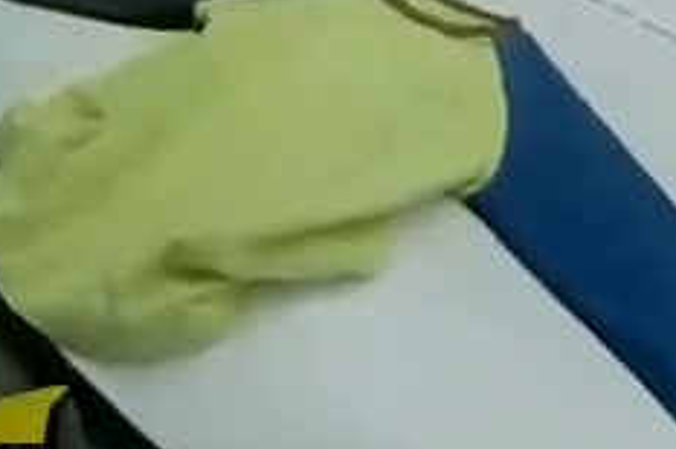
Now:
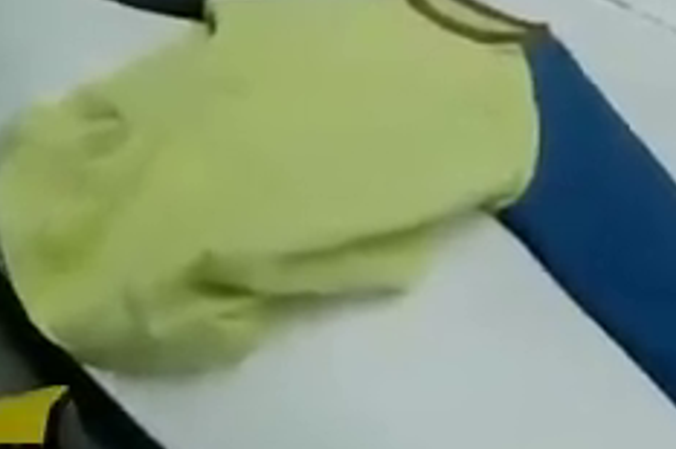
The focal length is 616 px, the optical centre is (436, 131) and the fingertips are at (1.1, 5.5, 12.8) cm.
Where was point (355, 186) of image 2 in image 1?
[325, 176]
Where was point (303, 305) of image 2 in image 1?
[270, 291]
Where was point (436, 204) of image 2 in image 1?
[405, 192]
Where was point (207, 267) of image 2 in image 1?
[178, 253]
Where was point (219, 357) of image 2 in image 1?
[190, 341]
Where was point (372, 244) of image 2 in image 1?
[340, 231]
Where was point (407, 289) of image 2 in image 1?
[375, 275]
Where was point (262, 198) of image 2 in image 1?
[235, 188]
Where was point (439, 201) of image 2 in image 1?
[408, 189]
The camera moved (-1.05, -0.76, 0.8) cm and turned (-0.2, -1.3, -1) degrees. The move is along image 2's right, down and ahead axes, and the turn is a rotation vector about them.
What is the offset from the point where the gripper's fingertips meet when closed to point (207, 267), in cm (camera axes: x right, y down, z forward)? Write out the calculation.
Same point in image 1: (178, 253)
Lens distortion: large, but it has little effect on this depth
Corrected for the turn = (178, 253) rotated by (0.2, 1.3, 1) degrees = (192, 245)
Shift in y = 245 - 267 = -22 px
Pixels from centre = 245 - 131 = 114 px
Depth = (focal length * move down - pixels from centre * move ahead) / shift = (616 * (-0.76) - 114 * 0.8) / (-22) = (-468.16 - 91.2) / (-22) = -559.36 / (-22) = 25.4 cm
Right of the camera ~ -10.1 cm
Down from the camera ~ 6.0 cm
Offset = (right, down, depth) - fingertips = (-10.1, 6.0, 25.4) - (1.1, 5.5, 12.8) = (-11.2, 0.5, 12.6) cm
Between the fingers? no
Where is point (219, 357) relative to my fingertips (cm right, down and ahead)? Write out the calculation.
Same point in image 1: (190, 341)
Lens distortion: large, but it has little effect on this depth
Corrected for the turn = (190, 341) rotated by (0.2, 1.3, 1) degrees = (203, 333)
Shift in y = 333 - 357 = -24 px
Pixels from centre = 333 - 131 = 202 px
Depth = (focal length * move down - pixels from centre * move ahead) / shift = (616 * (-0.76) - 202 * 0.8) / (-24) = (-468.16 - 161.6) / (-24) = -629.76 / (-24) = 26.2 cm
Right of the camera ~ -10.2 cm
Down from the camera ~ 10.6 cm
Offset = (right, down, depth) - fingertips = (-10.2, 10.6, 26.2) - (1.1, 5.5, 12.8) = (-11.3, 5.1, 13.4) cm
Between the fingers? no
